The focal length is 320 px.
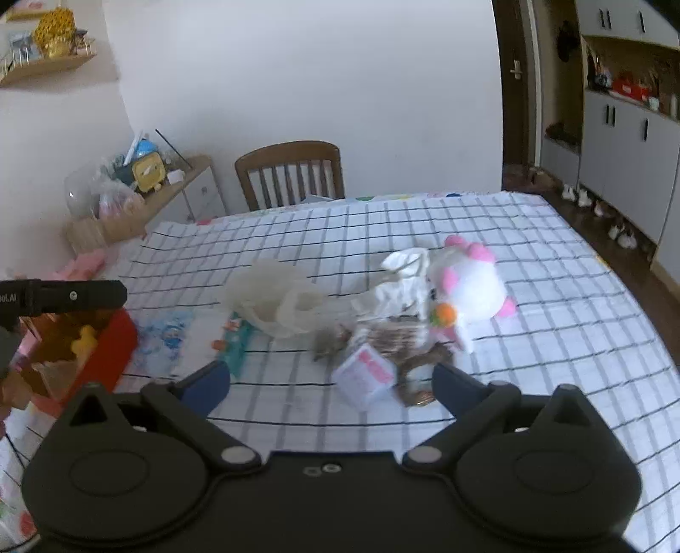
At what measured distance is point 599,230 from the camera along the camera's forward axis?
163.4 centimetres

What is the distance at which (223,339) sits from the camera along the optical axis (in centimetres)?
35.9

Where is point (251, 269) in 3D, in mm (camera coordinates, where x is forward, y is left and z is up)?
(364, 96, 26)

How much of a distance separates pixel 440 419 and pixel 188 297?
1.367 ft

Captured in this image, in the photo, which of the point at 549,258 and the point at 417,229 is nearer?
the point at 549,258

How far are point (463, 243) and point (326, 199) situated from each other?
90.1cm

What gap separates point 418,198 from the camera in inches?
24.31

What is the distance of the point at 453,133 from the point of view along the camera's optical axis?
3.757 feet

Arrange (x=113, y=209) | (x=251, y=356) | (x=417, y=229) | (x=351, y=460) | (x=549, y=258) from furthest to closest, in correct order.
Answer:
(x=113, y=209)
(x=417, y=229)
(x=549, y=258)
(x=251, y=356)
(x=351, y=460)

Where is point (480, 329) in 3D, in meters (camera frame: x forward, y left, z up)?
(0.332, -0.168, -0.043)

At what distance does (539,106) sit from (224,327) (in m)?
3.157

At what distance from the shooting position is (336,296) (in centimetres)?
42.3

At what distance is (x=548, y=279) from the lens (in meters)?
0.372

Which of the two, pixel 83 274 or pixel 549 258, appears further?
pixel 83 274

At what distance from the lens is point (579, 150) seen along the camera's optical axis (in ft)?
5.923

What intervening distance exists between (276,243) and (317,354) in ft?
0.935

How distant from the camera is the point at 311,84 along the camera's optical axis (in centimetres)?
104.6
